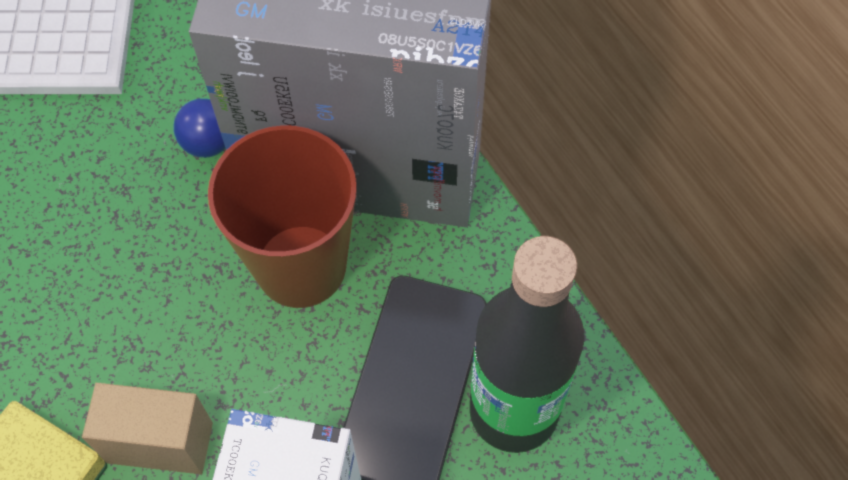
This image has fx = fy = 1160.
Report the point-to-point distance between the box at pixel x=148, y=428 and the ball at pixel x=198, y=129. Give it in mm. Roughly is fine. Use a full sentence.
The box at pixel x=148, y=428 and the ball at pixel x=198, y=129 sit about 225 millimetres from each other.
Tell me if the cup at pixel x=287, y=211 is farther away than the bottle at pixel x=527, y=350. (Y/N)
Y
What's the camera's distance to the ball at pixel x=198, y=129? Give it in mm. Roughly is fine. Use a full sentence.
From where the picture was taken, the ball at pixel x=198, y=129 is about 816 millimetres away.
